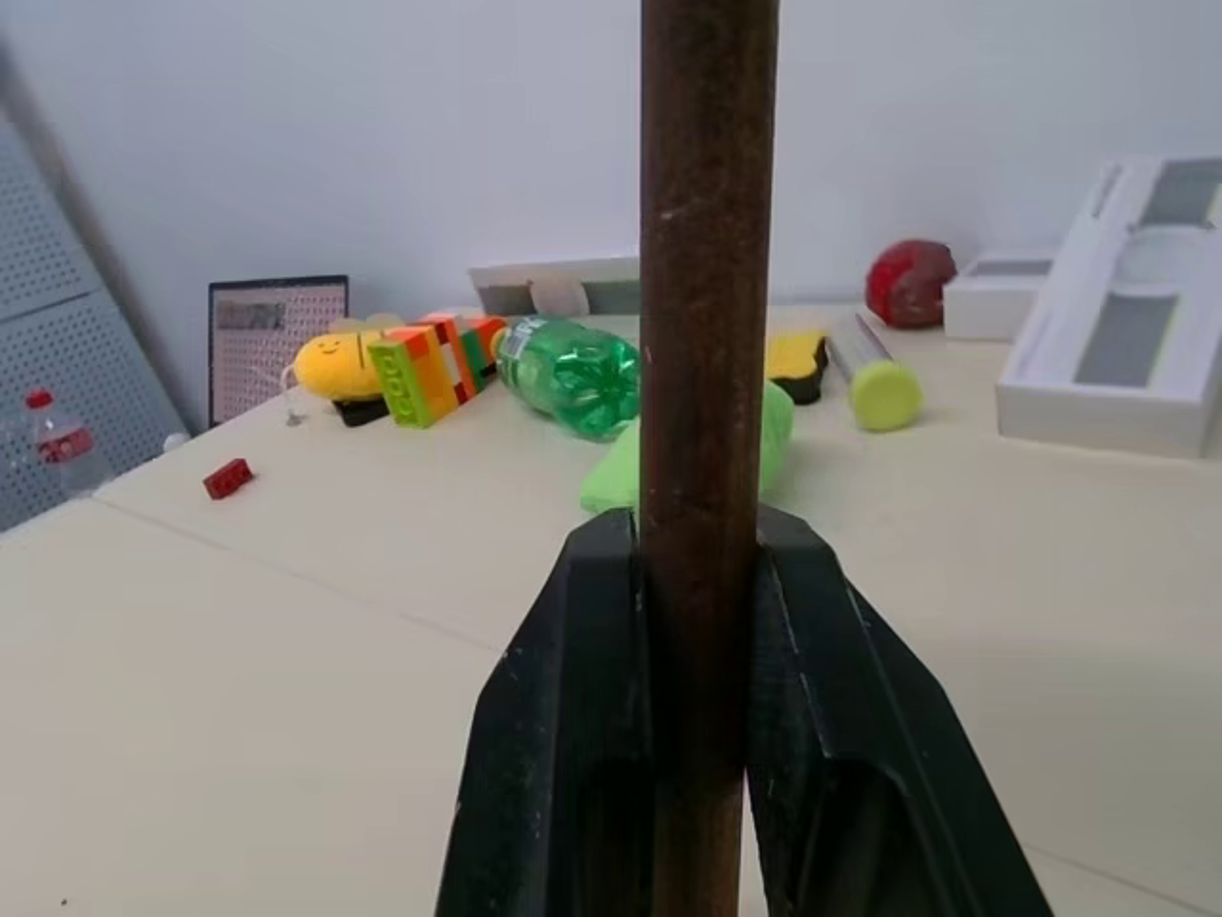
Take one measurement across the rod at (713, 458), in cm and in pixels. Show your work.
True span ≈ 1.2 cm
Opposite edges: (641, 457), (758, 459)
Span in pixels = √((758 - 641)² + (459 - 457)²) = 117 px
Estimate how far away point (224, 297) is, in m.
1.009
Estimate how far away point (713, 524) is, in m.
0.074
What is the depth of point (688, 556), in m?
0.075
